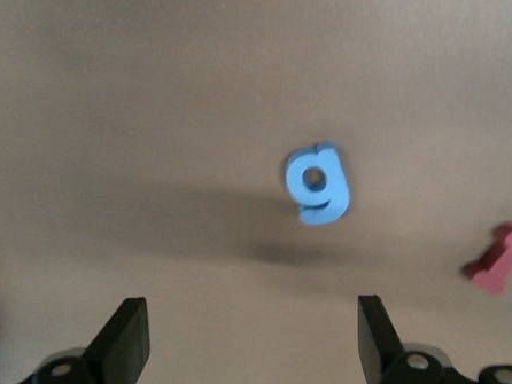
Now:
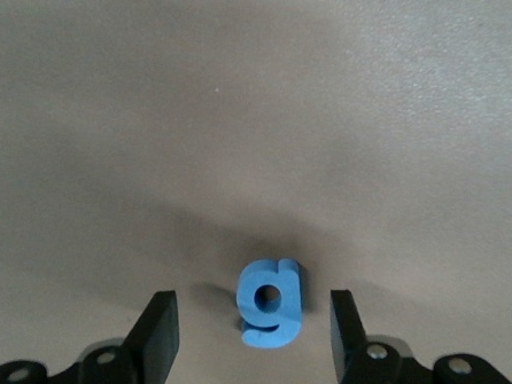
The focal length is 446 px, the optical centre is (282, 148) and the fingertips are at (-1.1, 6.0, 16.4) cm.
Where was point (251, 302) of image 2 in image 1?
[301, 184]
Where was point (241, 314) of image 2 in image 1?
[295, 198]
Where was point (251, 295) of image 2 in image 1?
[299, 178]
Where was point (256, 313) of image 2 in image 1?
[307, 194]
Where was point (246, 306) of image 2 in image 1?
[297, 190]
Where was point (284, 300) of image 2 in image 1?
[330, 177]
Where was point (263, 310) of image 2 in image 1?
[313, 189]
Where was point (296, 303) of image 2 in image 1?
[341, 176]
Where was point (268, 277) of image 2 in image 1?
[310, 160]
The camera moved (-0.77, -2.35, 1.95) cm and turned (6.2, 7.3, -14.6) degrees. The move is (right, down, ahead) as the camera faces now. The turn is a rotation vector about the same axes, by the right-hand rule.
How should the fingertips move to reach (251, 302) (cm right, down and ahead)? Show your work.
In image 1: (301, 184)
Lens distortion: small
Without the rotation = (301, 184) rotated by (-6.2, -7.3, 14.6) degrees = (228, 229)
Parallax in y = 229 - 302 = -73 px
Pixels from centre = 229 - 148 = 81 px
Depth = (focal length × move down - pixels from centre × move ahead) / parallax = (446 × (-2.35) - 81 × 1.95) / (-73) = (-1048.1 - 157.95) / (-73) = -1206.05 / (-73) = 16.5 cm
Right of the camera = (x - centre x) × depth / focal length = (251 - 282) × 16.5 / 446 = -1.1 cm
Down from the camera = (y - centre y) × depth / focal length = (302 - 148) × 16.5 / 446 = 5.7 cm
From the fingertips = (right, down, depth) - fingertips = (-1.1, 5.7, 16.5) - (-1.1, 6.0, 16.4) = (0.0, -0.3, 0.1) cm
Between the fingers? yes
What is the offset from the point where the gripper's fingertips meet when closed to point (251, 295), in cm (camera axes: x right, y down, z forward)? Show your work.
In image 1: (299, 178)
Lens distortion: small
Without the rotation = (299, 178) rotated by (-6.2, -7.3, 14.6) degrees = (228, 223)
Parallax in y = 223 - 295 = -72 px
Pixels from centre = 223 - 148 = 75 px
Depth = (focal length × move down - pixels from centre × move ahead) / parallax = (446 × (-2.35) - 75 × 1.95) / (-72) = (-1048.1 - 146.25) / (-72) = -1194.35 / (-72) = 16.6 cm
Right of the camera = (x - centre x) × depth / focal length = (251 - 282) × 16.6 / 446 = -1.2 cm
Down from the camera = (y - centre y) × depth / focal length = (295 - 148) × 16.6 / 446 = 5.5 cm
From the fingertips = (right, down, depth) - fingertips = (-1.2, 5.5, 16.6) - (-1.1, 6.0, 16.4) = (-0.1, -0.5, 0.2) cm
Between the fingers? yes
